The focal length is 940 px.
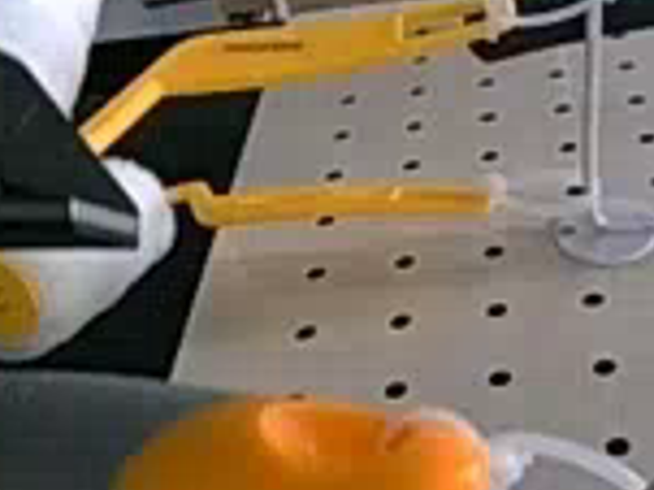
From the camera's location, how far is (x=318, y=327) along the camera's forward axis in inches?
11.46

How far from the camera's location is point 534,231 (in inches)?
11.99

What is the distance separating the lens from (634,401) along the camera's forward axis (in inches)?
9.25

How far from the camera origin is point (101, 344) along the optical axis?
1.042 ft

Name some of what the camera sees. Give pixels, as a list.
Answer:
- orange-and-grey scraper (240, 461)

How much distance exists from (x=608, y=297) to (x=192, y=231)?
15.5 centimetres

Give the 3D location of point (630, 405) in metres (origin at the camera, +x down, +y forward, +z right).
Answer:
(0.042, 0.234, 0.079)

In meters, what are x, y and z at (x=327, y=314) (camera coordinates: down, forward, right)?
(0.022, 0.295, 0.001)

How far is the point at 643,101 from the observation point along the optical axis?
0.361 metres

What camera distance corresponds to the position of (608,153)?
33.7 cm

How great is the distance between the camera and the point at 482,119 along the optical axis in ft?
1.269

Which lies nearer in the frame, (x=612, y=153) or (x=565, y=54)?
(x=612, y=153)

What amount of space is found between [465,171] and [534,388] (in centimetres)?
12.8

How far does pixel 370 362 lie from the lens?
0.273m

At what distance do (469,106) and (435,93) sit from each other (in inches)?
0.85

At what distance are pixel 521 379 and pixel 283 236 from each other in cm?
11.5
